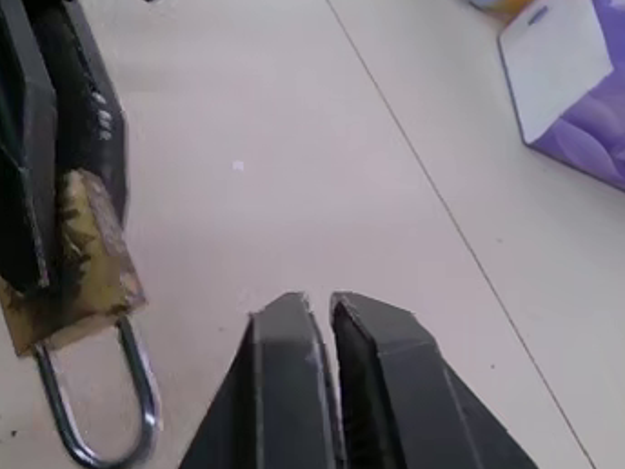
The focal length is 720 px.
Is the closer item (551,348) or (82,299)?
(82,299)

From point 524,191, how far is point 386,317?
30.5 cm

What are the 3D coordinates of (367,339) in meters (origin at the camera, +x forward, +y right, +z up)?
(0.078, 0.006, -0.011)

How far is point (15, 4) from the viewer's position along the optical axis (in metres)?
0.109

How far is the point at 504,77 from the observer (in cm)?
42.6

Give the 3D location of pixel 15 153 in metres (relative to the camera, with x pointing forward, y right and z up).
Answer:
(0.104, -0.044, 0.012)

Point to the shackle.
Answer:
(99,413)

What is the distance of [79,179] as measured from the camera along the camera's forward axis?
0.373ft

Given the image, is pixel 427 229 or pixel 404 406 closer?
pixel 404 406

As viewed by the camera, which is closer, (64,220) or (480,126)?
(64,220)

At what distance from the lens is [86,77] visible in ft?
0.413

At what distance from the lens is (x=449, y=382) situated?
0.074m

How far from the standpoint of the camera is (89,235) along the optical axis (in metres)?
0.108

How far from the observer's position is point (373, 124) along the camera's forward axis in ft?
1.125

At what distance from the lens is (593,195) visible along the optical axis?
402mm

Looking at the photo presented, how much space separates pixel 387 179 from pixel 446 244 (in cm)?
3.8

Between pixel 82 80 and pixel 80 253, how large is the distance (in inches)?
1.40

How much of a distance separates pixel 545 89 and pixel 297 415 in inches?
13.58
